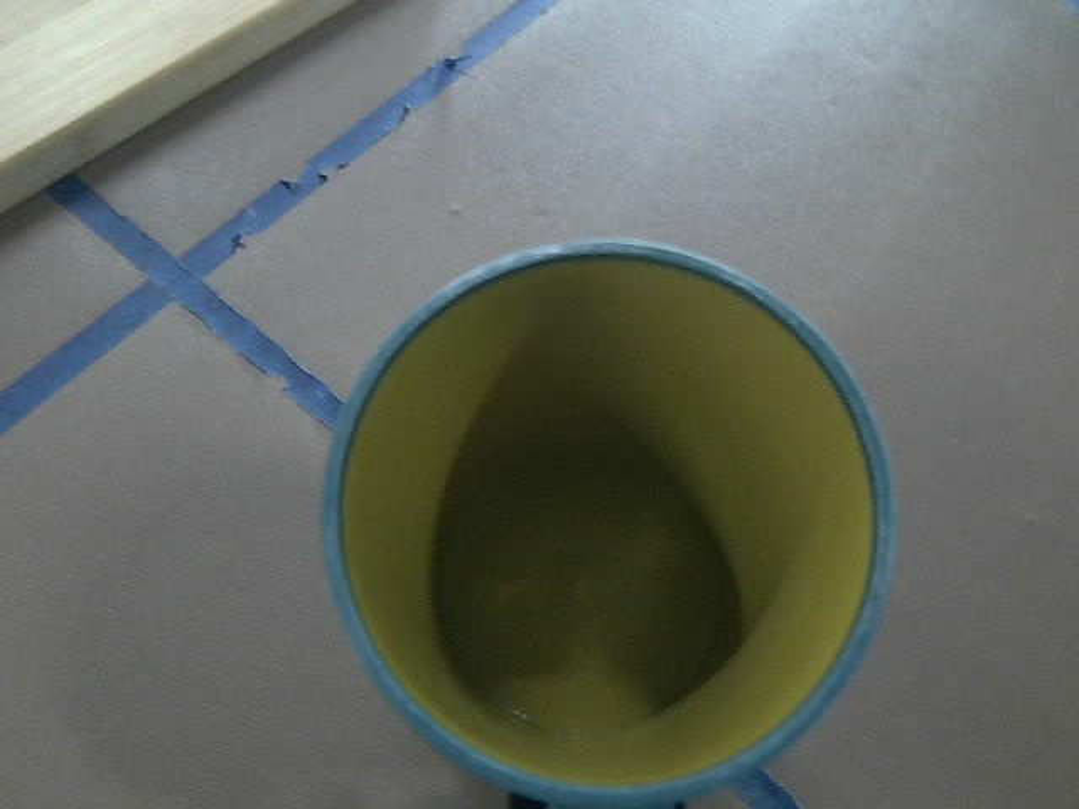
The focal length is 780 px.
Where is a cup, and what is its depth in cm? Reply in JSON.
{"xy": [609, 509], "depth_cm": 21.3}
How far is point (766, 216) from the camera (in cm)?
28.7
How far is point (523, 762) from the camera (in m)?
0.110
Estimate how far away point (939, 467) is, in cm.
26.1
